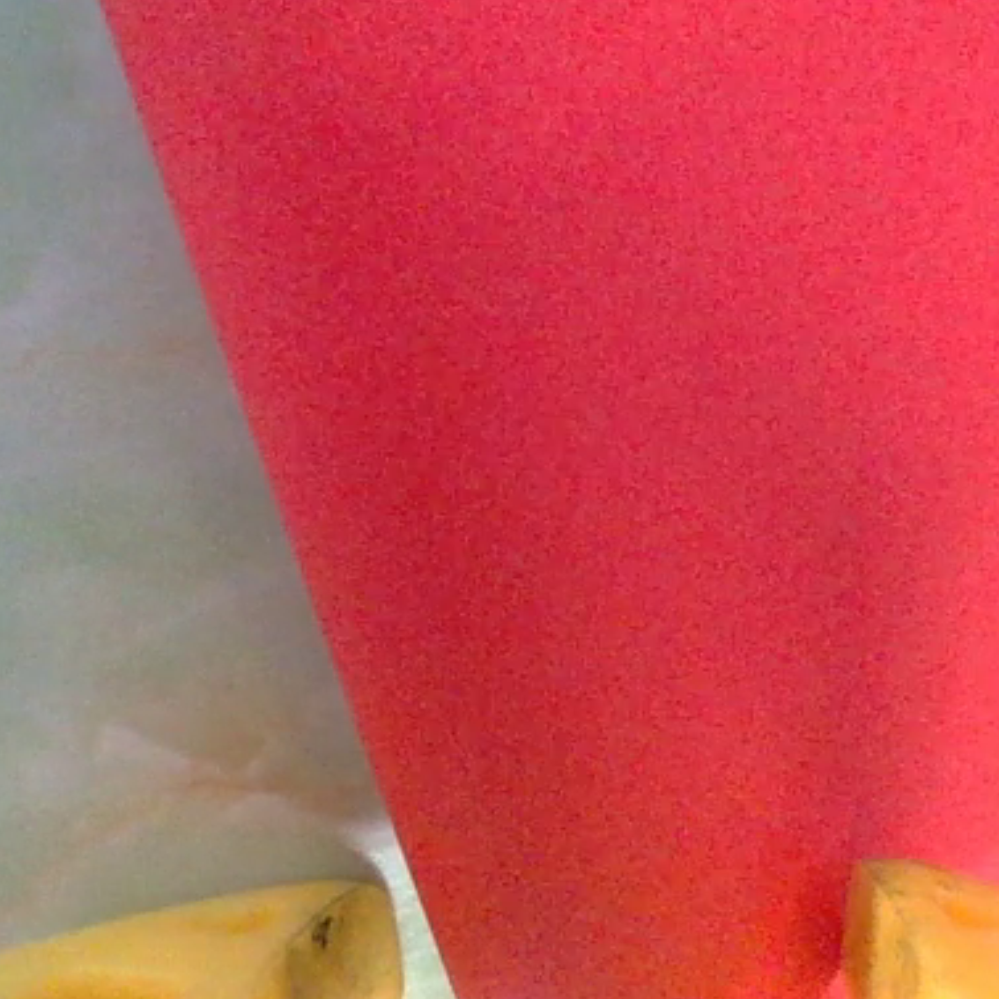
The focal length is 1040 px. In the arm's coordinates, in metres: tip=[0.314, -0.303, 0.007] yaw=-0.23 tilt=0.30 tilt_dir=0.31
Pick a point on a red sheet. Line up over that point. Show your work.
Red sheet: at (788, 321)
Spot straight below the gripper: (598, 844)
Gap right in the picture ≈ 0.013 m
Gap up in the picture ≈ 0.048 m
Picture right, in the arm's axes = (cos(yaw), sin(yaw)) = (cos(-0.23), sin(-0.23)) = (0.974, -0.228)
Picture up, in the arm's axes = (-sin(yaw), cos(yaw)) = (0.228, 0.974)
Move = gap right * picture right + gap up * picture up = 0.013 * (0.974, -0.228) + 0.048 * (0.228, 0.974) = (0.024, 0.044) m
New position = tip + move = (0.314, -0.303) + (0.024, 0.044) = (0.338, -0.259) m
Distance to move = sqrt(0.024^2 + 0.044^2) = 0.050 m
Lined up before the move (within 0.02 m)? 0.050 >= 0.02, so no
